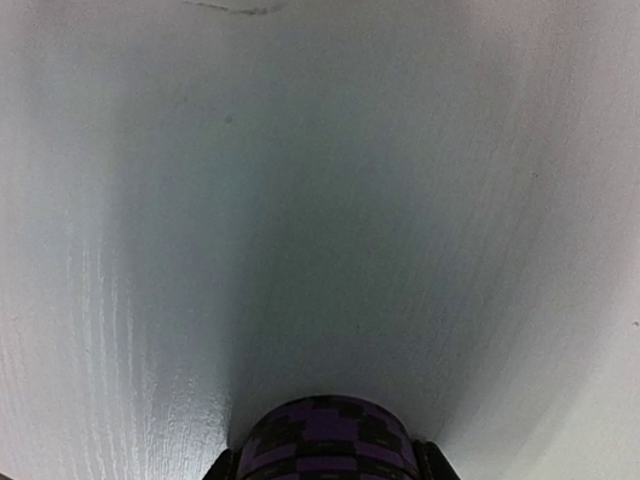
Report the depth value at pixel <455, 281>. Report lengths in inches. 3.0
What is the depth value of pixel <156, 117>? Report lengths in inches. 2.7
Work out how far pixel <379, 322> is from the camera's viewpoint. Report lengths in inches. 3.1
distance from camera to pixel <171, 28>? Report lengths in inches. 2.5
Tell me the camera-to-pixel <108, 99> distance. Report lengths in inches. 2.6
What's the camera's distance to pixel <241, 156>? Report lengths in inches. 2.7
